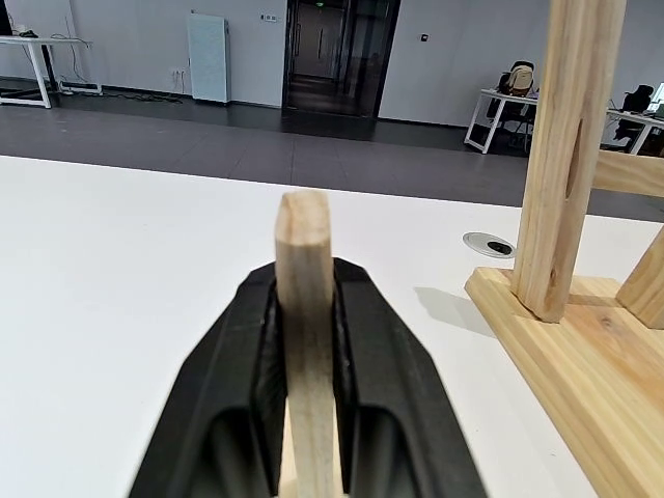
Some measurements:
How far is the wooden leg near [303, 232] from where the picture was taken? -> Looks like 6.8 cm.
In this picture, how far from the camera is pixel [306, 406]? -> Depth: 8.4 cm.
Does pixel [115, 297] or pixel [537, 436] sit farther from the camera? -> Pixel [115, 297].
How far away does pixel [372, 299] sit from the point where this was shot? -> Somewhere near 7.0 cm.
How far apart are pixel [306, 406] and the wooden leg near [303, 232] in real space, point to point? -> I get 4.8 cm.
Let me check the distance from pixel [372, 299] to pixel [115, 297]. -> roughly 21.5 cm
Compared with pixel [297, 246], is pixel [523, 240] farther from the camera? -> Yep.
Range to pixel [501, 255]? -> Around 33.7 cm.
